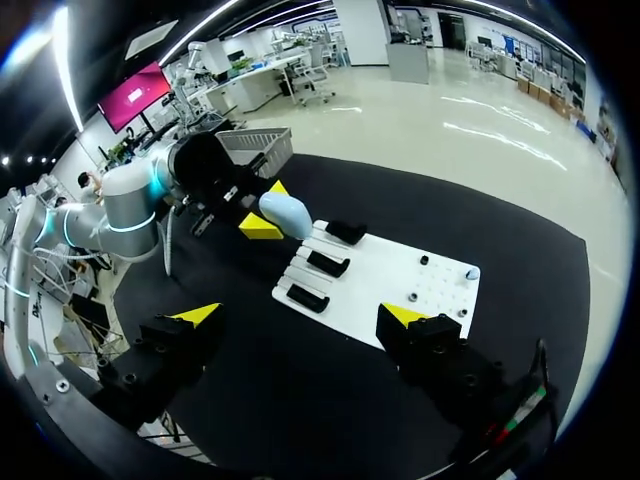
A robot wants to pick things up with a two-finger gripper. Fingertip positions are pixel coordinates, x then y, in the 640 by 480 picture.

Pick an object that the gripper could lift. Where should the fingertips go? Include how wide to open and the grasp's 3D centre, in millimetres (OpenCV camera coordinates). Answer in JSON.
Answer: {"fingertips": [[323, 280], [334, 256]], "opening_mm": 42, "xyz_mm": [32, 52, 312]}

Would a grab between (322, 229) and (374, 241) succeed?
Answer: Yes

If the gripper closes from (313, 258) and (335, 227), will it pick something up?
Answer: No

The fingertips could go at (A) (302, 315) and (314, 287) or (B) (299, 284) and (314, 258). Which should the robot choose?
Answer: A

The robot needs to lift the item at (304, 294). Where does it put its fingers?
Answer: [[303, 315], [317, 289]]

